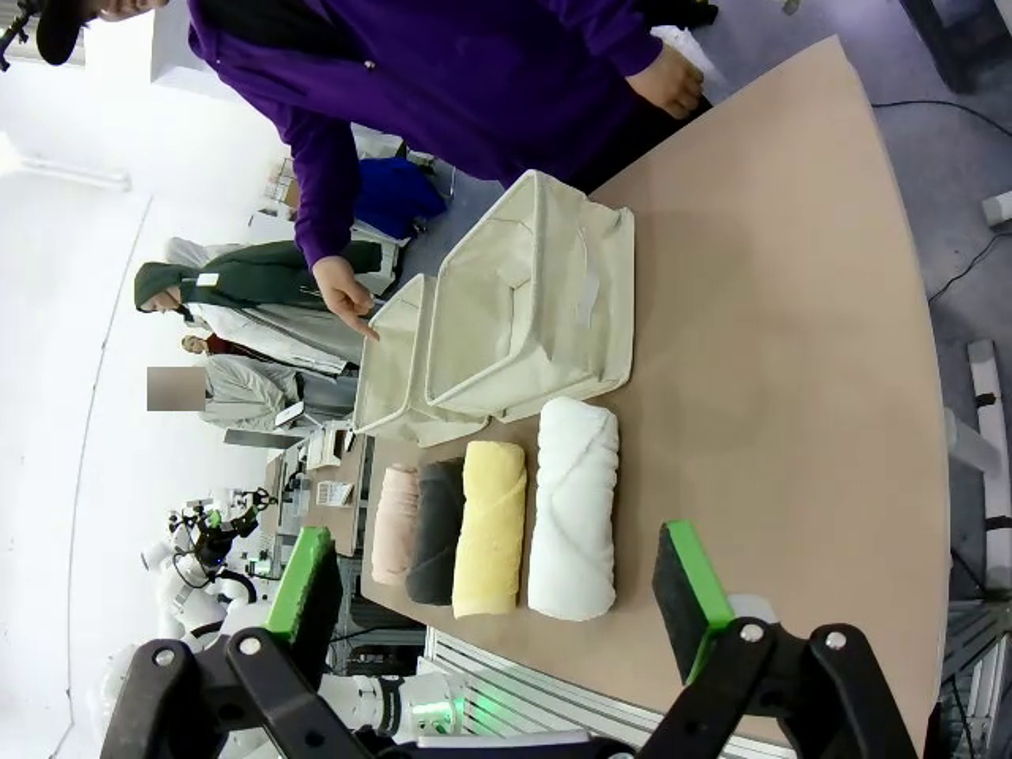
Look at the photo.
Q1. How many centimeters is the white roll from the camera along each axis? The axes are x right, y down, z forward; give signed x, y, z.
A1. 5.9, 17.7, 50.4

